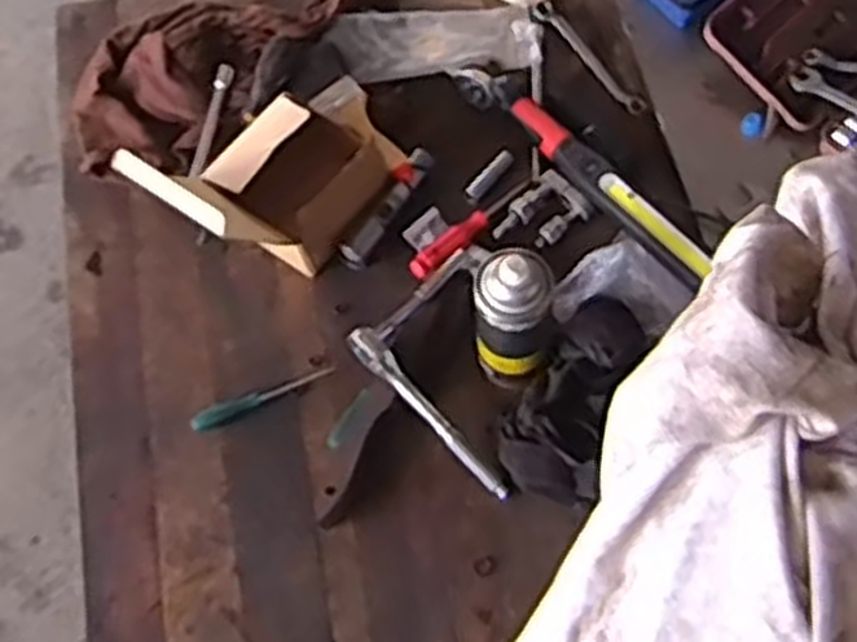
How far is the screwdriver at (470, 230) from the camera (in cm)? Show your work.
Edge pixels: (410, 272), (531, 184)
Physical size across the view ≈ 14.7 cm
Apparent size = √((531 - 410)² + (272 - 184)²) = 150 px
Focal length ≈ 1050 px
Depth = focal length × physical size / apparent size = 1050 × 14.7 / 150 = 102.9 cm
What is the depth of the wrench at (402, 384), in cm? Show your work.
Edge pixels: (460, 251), (502, 500)
Physical size across the view ≈ 22.8 cm
Apparent size = √((502 - 460)² + (500 - 251)²) = 253 px
Depth = focal length × physical size / apparent size = 1050 × 22.8 / 253 = 94.6 cm
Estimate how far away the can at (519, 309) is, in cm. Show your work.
Edge pixels: (513, 248), (513, 387)
Physical size across the view ≈ 11.9 cm
Apparent size = 387 - 248 = 139 px
Depth = focal length × physical size / apparent size = 1050 × 11.9 / 139 = 89.9 cm
